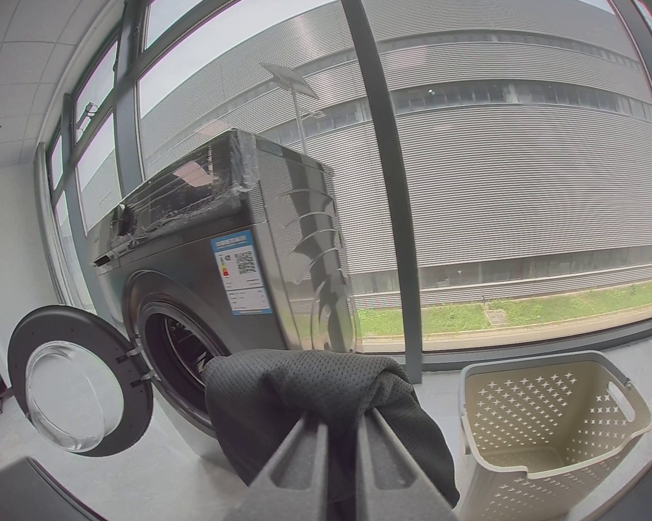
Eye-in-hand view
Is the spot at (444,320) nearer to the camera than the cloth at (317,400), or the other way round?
cloth at (317,400)
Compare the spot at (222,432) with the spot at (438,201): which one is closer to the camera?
spot at (222,432)
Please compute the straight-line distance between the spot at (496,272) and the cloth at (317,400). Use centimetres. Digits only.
94
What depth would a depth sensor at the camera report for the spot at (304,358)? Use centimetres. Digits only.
8
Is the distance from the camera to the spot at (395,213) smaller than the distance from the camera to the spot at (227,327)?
No
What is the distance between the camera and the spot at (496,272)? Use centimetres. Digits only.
74
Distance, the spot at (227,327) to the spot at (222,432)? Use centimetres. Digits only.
26
